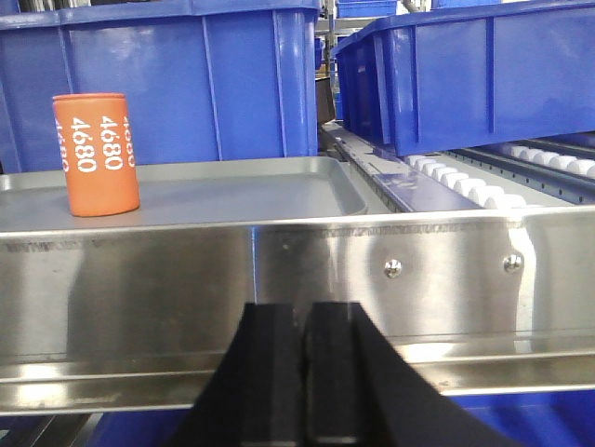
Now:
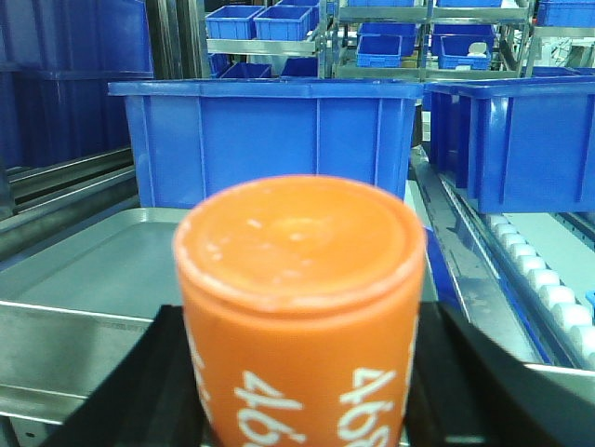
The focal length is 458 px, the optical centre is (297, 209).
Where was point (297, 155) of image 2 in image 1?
[189, 91]
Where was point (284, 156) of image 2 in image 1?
[173, 94]
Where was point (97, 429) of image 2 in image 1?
on the gripper
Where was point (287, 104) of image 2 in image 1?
[169, 28]
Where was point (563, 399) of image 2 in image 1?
on the gripper
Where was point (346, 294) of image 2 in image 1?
moved
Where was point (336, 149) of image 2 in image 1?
[232, 79]
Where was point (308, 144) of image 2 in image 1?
[199, 76]
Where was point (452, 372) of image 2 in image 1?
on the gripper
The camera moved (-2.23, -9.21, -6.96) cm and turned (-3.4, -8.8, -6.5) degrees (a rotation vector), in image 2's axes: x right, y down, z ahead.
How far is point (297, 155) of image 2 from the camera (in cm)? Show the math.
Match in image 1: (189, 91)
Lens distortion: small
Without the rotation = (189, 91) rotated by (3.4, 8.8, 6.5) degrees = (275, 57)
Parallax in y = 57 - 155 = -98 px
Pixels from centre = 57 - 209 = -152 px
Depth = (focal length * move down - pixels from centre * move ahead) / parallax = (458 * (-9.21) - (-152) * (-6.96)) / (-98) = (-4218.18 - 1057.92) / (-98) = -5276.1 / (-98) = 53.8 cm
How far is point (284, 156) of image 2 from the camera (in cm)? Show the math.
Match in image 1: (173, 94)
Lens distortion: small
Without the rotation = (173, 94) rotated by (3.4, 8.8, 6.5) degrees = (259, 59)
Parallax in y = 59 - 156 = -97 px
Pixels from centre = 59 - 209 = -150 px
Depth = (focal length * move down - pixels from centre * move ahead) / parallax = (458 * (-9.21) - (-150) * (-6.96)) / (-97) = (-4218.18 - 1044) / (-97) = -5262.18 / (-97) = 54.2 cm
